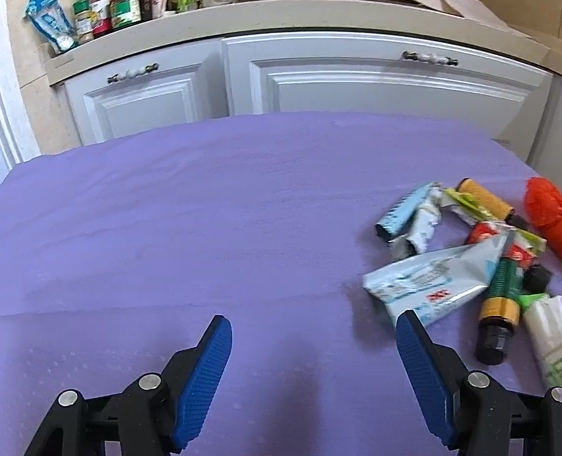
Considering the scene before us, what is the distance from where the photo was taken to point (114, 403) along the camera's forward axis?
7.0 centimetres

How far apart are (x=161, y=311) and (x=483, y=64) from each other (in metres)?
0.717

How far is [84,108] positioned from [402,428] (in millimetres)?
773

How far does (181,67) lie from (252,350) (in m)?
0.574

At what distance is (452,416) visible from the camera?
5.7cm

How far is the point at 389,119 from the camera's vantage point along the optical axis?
374 mm

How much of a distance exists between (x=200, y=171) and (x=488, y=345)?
28.1cm

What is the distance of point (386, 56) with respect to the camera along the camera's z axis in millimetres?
491

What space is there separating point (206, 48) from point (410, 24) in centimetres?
40.2

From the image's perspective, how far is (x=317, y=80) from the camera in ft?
1.738

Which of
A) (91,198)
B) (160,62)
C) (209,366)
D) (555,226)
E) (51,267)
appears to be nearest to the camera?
(209,366)

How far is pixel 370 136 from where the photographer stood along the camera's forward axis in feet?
1.096

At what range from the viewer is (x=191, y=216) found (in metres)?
0.244

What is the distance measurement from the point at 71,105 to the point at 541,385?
2.822 feet

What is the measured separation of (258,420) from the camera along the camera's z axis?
0.402 ft

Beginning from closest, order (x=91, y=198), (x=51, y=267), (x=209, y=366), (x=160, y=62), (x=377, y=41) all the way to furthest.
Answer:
(x=209, y=366) < (x=51, y=267) < (x=91, y=198) < (x=377, y=41) < (x=160, y=62)

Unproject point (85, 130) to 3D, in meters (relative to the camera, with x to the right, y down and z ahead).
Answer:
(-0.469, -0.235, 0.592)

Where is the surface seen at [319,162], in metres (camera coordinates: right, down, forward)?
(0.037, -0.064, 0.294)

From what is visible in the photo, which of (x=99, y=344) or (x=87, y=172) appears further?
(x=87, y=172)

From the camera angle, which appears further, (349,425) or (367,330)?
(367,330)

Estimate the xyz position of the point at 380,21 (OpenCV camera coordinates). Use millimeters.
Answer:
(179, -407, 471)

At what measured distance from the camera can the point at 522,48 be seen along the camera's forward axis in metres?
0.461

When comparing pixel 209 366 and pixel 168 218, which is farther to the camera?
pixel 168 218
